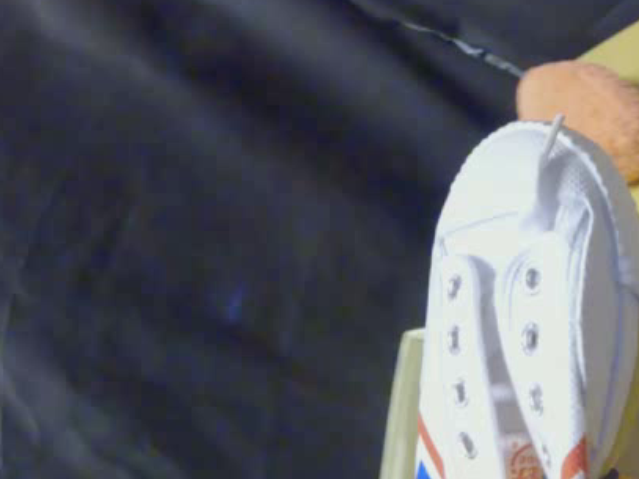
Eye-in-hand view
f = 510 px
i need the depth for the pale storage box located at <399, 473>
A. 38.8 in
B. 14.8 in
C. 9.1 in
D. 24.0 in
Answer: B
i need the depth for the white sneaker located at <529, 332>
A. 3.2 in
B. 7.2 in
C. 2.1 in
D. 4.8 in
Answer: D
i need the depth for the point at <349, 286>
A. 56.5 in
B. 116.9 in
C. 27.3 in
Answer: C
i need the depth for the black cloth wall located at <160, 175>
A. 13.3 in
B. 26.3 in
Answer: B
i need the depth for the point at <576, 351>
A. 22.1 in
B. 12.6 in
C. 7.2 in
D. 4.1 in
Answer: D
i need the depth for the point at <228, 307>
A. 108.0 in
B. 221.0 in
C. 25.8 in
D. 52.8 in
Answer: C
